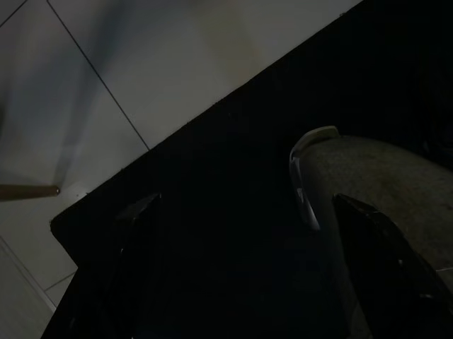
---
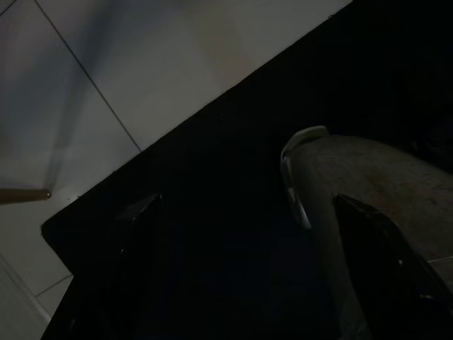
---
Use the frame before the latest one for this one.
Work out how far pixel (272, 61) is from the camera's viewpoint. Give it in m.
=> 0.469
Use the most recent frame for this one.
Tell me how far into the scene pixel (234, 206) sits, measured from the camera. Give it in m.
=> 0.523
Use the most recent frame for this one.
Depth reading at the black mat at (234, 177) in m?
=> 0.518
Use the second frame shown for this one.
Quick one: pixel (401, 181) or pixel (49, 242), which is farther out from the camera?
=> pixel (49, 242)
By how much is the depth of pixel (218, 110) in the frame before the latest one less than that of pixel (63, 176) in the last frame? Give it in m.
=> 0.078
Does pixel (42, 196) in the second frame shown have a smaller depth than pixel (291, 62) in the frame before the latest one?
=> No
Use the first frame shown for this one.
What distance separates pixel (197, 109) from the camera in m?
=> 0.506
